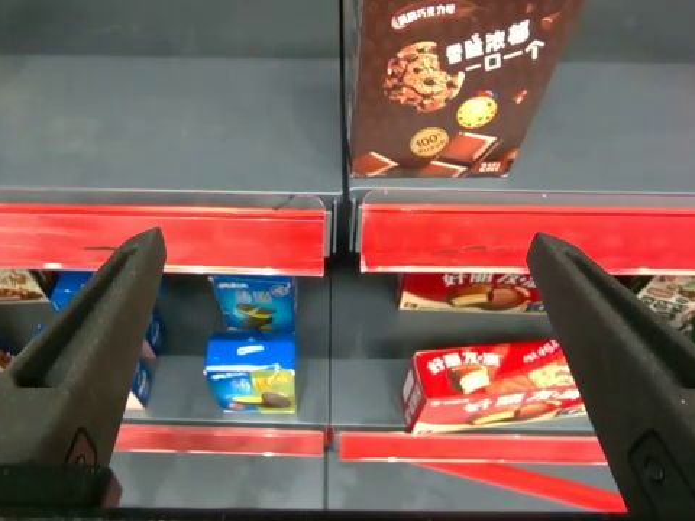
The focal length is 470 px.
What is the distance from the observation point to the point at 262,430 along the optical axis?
0.573 metres

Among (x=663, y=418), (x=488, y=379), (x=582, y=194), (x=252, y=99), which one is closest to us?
(x=663, y=418)

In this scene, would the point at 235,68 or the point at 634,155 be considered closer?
the point at 634,155

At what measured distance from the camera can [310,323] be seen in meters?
0.652

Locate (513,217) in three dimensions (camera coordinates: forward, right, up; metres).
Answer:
(0.261, 0.089, 0.023)

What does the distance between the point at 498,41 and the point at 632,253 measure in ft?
0.486

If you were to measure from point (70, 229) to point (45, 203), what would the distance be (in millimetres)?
21

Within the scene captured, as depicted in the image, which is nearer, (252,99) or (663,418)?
(663,418)

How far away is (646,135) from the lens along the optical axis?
29.4 cm

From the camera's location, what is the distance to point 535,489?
0.783 metres

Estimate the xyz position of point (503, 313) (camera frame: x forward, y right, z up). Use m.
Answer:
(0.670, 0.214, -0.073)

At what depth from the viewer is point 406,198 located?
260 millimetres

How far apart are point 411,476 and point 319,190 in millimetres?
668

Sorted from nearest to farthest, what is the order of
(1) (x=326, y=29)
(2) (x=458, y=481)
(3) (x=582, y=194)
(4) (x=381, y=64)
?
(4) (x=381, y=64), (3) (x=582, y=194), (1) (x=326, y=29), (2) (x=458, y=481)

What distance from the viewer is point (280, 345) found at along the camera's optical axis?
0.505 meters

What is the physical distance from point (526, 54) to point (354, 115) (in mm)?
80

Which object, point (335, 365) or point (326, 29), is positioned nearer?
point (326, 29)

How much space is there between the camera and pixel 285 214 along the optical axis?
0.256 meters

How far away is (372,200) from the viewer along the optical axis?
25.7 centimetres

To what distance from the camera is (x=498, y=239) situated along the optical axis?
0.266 metres

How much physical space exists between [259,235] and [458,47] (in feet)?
0.444

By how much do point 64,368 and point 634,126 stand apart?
0.329 meters

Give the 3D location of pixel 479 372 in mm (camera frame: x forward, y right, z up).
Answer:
(511, 139, -119)
